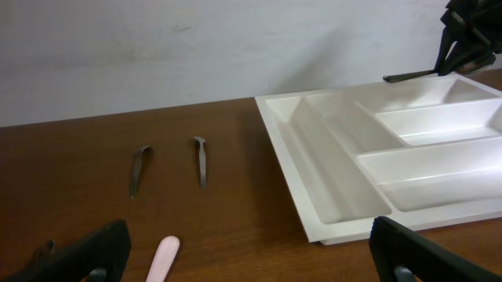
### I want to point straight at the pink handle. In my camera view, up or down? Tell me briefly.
The gripper should go down.

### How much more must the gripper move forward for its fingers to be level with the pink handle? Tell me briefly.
About 129 millimetres along the axis.

